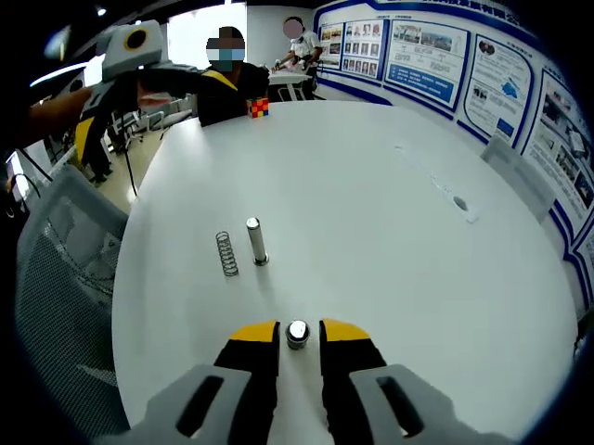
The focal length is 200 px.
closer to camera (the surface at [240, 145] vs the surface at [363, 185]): the surface at [363, 185]
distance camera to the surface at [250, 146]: 14.9 in
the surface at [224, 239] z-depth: 8.3 in
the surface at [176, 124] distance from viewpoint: 21.5 in
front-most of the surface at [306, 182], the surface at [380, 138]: the surface at [306, 182]
